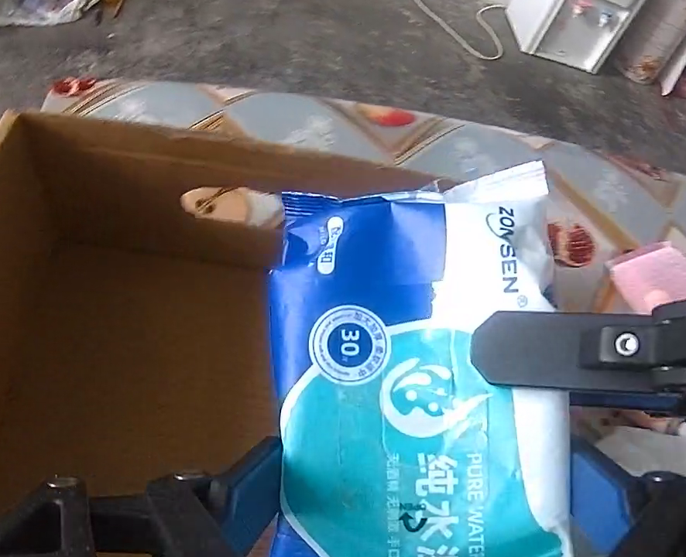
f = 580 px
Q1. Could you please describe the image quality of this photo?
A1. Slightly soft, but reasonably bright

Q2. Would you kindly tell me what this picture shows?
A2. A black gripper holds a blue, teal and white packet of wipes labelled ZONSEN beside an open cardboard box on a patterned tablecloth.

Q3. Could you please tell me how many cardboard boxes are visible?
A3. There is one cardboard box.

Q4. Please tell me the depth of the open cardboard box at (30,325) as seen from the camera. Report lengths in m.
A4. 0.317

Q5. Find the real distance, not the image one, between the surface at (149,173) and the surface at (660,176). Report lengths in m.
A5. 0.480

